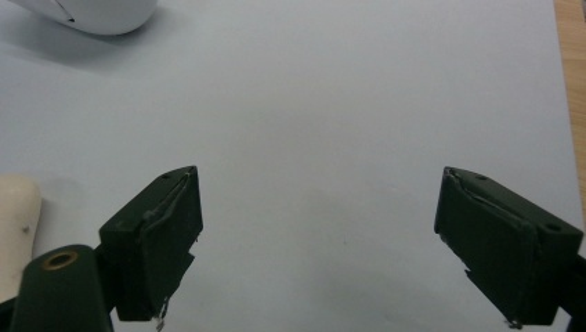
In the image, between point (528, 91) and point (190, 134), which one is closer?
point (190, 134)

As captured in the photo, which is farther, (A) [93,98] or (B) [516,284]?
(A) [93,98]

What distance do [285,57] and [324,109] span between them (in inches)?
2.38

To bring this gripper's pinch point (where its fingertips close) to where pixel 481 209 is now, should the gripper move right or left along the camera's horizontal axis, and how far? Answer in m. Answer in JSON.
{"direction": "right", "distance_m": 0.039}

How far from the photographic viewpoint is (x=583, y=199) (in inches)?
6.91

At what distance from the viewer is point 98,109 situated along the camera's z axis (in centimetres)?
20.2

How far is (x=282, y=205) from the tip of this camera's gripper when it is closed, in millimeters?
59

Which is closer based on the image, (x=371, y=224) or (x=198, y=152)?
(x=371, y=224)

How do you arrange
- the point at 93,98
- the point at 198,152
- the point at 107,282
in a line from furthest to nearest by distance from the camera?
the point at 93,98 → the point at 198,152 → the point at 107,282

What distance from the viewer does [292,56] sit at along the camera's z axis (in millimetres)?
235

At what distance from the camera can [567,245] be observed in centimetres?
6.1

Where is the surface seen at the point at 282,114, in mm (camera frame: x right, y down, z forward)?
(-7, -35, 203)

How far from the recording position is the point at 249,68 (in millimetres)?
226

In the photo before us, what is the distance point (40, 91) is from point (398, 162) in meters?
0.249

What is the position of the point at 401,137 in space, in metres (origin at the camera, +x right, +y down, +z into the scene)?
(0.071, -0.018, 0.195)

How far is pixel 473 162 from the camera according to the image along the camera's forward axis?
18.7cm

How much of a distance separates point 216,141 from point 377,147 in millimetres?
102

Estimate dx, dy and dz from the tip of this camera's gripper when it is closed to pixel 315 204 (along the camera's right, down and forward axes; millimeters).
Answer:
(4, 15, 56)

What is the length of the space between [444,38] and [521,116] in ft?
0.300

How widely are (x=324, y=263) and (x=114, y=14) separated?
0.734 feet

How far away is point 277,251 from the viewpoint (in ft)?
0.506

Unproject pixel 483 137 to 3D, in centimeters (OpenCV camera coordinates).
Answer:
(12.6, -1.8, 19.7)

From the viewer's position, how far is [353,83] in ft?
0.721

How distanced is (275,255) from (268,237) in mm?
10

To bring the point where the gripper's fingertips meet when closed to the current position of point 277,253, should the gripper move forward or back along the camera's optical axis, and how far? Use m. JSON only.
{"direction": "forward", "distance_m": 0.041}

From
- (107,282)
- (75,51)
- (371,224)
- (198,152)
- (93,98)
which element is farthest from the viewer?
(75,51)

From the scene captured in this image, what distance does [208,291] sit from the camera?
143 millimetres
